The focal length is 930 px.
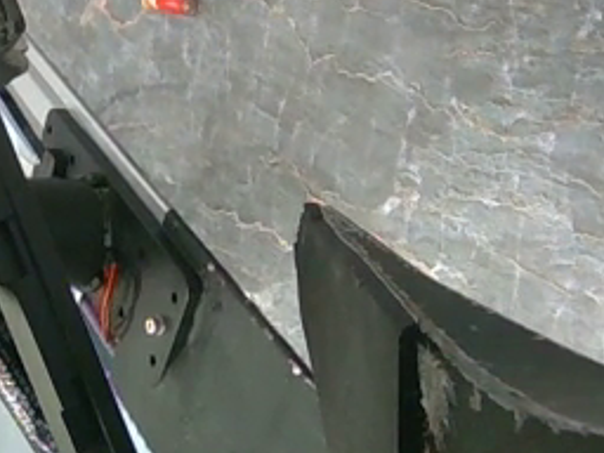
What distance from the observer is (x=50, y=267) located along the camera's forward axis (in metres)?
0.137

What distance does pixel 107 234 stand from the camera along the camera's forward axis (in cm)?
50.5

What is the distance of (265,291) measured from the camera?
16.81 inches

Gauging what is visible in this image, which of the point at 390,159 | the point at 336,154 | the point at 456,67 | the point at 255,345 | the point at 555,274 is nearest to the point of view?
the point at 555,274

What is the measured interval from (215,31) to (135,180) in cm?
10.7

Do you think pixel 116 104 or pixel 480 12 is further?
pixel 116 104

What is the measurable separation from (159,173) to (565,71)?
250mm

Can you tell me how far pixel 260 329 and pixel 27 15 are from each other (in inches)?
13.30

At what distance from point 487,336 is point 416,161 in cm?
26.0

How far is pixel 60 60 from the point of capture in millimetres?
593

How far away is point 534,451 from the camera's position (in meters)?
0.069

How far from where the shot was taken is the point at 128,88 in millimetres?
521

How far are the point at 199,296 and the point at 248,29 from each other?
0.436 feet

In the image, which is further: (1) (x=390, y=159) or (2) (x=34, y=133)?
(2) (x=34, y=133)

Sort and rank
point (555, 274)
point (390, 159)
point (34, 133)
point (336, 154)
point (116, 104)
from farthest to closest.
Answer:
point (34, 133), point (116, 104), point (336, 154), point (390, 159), point (555, 274)

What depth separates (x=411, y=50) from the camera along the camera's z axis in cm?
35.4

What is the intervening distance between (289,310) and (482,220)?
113 millimetres

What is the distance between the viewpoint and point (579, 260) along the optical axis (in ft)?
1.003

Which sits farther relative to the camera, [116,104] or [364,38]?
[116,104]

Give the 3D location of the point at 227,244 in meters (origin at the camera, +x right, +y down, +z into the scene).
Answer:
(-0.036, 0.008, 0.449)

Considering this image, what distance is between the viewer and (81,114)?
565 millimetres

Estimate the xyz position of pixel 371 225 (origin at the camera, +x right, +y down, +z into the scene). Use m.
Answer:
(0.026, -0.001, 0.373)

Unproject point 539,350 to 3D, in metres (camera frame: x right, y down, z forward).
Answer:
(0.022, 0.011, 0.095)
